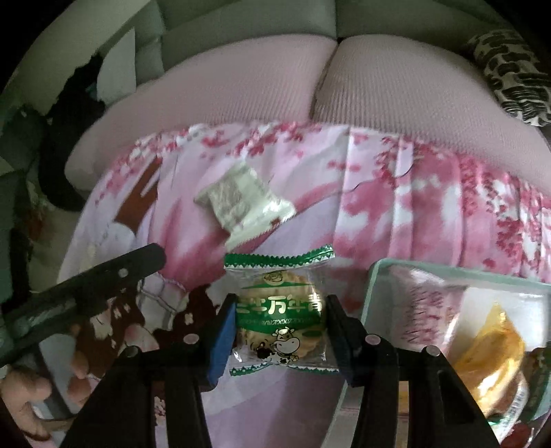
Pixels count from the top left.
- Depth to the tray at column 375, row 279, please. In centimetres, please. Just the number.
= 12.3
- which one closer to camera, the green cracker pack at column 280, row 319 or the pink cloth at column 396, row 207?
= green cracker pack
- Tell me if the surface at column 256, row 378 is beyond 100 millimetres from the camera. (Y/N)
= Y.
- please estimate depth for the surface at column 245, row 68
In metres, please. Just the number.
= 0.348
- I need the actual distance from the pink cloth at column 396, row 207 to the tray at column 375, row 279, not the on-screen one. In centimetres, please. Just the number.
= 7.3
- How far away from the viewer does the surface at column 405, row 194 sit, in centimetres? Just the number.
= 15.9
